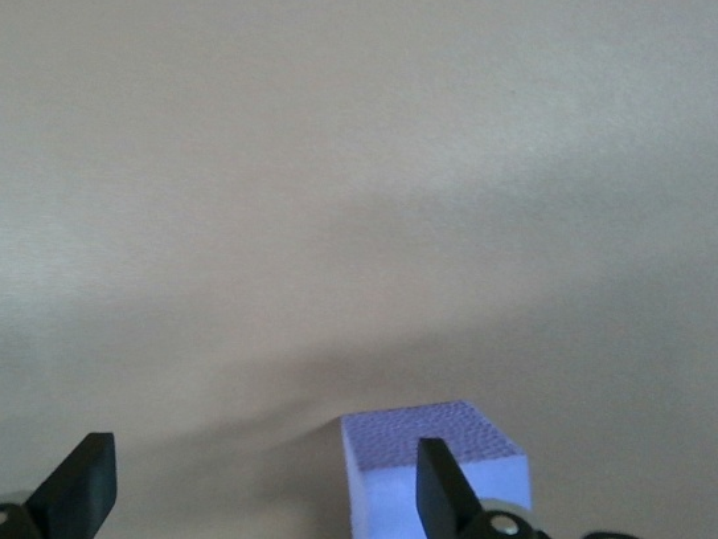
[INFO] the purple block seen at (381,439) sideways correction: right: 4 centimetres
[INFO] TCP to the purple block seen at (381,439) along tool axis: 4 centimetres
